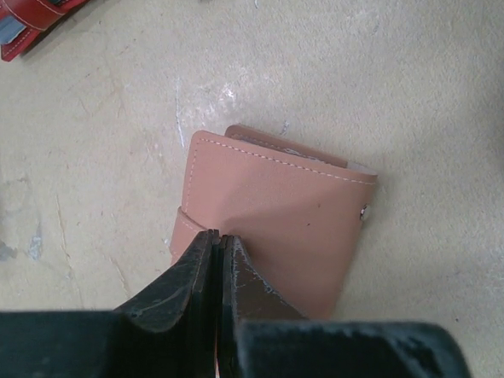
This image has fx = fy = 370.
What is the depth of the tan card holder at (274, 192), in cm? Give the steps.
Physical size ~ 7.6 cm
Edges: (183, 189), (353, 247)
Apparent size = sqrt((353 - 183)**2 + (247 - 189)**2) = 180 px
Distance = focal length * physical size / apparent size = 370 * 7.6 / 180 = 15.6 cm
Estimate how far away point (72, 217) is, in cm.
23.1
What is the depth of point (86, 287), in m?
0.232
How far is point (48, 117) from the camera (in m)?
0.231
